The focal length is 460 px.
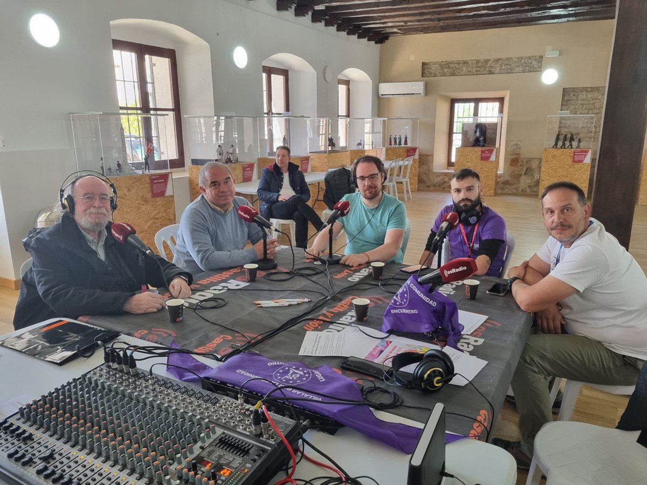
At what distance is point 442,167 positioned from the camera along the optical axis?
36.8ft

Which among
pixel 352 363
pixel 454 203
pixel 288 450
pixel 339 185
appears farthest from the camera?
pixel 339 185

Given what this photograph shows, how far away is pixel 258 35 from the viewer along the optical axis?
23.5 feet

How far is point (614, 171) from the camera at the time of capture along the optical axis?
2959 mm

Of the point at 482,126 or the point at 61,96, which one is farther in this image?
the point at 482,126

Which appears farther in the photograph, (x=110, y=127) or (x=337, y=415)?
(x=110, y=127)

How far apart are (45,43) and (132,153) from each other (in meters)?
1.27

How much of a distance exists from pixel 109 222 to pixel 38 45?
3249 millimetres

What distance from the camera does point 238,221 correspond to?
2.86 meters

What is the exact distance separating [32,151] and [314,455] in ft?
14.6

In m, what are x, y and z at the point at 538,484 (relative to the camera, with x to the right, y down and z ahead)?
(0.74, 0.83, 1.59)

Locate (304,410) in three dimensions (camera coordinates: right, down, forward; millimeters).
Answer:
(-44, 388, 1065)

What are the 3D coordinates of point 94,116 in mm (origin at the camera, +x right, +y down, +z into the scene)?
(-2388, -1316, 4820)

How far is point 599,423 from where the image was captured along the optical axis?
223 centimetres

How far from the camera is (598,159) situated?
117 inches

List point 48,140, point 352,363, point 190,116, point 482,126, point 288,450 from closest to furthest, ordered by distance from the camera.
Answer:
point 288,450, point 352,363, point 48,140, point 190,116, point 482,126

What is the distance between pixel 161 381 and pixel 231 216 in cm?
174

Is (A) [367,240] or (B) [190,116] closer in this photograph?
(A) [367,240]

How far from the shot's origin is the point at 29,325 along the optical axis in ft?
5.97

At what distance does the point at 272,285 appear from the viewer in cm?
216

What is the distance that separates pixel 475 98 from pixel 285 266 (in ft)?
31.6

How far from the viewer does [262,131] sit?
7.14m

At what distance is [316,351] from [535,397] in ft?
3.44
